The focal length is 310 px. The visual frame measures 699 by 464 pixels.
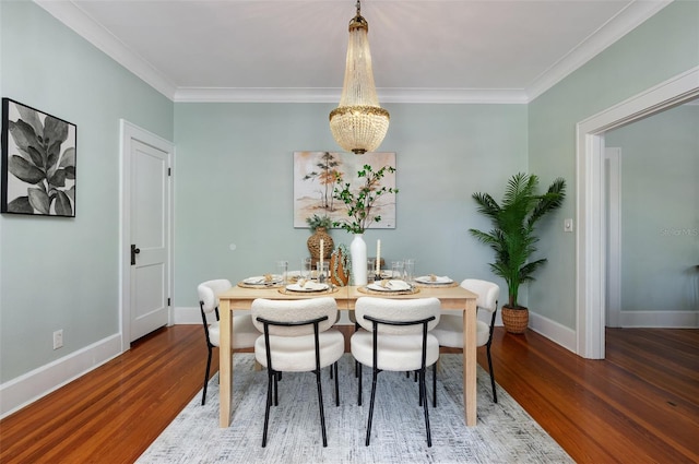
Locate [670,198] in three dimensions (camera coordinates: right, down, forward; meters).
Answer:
(3.80, -0.40, 3.68)

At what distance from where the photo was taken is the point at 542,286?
3568 mm

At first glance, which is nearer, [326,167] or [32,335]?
[32,335]

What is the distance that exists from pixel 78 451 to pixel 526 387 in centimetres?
285

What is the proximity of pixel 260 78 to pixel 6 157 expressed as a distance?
7.52 ft

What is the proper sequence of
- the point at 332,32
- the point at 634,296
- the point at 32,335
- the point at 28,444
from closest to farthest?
the point at 28,444, the point at 32,335, the point at 332,32, the point at 634,296

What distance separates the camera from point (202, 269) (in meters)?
3.86

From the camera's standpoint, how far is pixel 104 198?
280cm

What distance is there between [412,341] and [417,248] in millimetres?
2125

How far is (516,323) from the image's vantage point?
3477 millimetres

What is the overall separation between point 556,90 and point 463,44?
1313 millimetres

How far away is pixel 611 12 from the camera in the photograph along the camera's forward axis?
2.42 meters

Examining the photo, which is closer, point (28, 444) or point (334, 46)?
point (28, 444)

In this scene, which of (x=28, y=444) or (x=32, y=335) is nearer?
(x=28, y=444)

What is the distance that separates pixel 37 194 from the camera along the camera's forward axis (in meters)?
2.16

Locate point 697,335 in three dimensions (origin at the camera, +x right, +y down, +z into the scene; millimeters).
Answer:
(3838, 1145, 3424)

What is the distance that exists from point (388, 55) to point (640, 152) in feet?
10.8

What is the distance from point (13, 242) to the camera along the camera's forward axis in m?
2.01

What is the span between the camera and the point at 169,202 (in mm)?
3764

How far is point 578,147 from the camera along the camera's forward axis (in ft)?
9.92

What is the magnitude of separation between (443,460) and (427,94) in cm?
364

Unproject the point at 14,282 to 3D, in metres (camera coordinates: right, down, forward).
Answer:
(-2.18, 0.33, 2.02)

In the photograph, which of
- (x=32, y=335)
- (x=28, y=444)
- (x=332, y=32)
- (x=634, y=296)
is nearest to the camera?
(x=28, y=444)
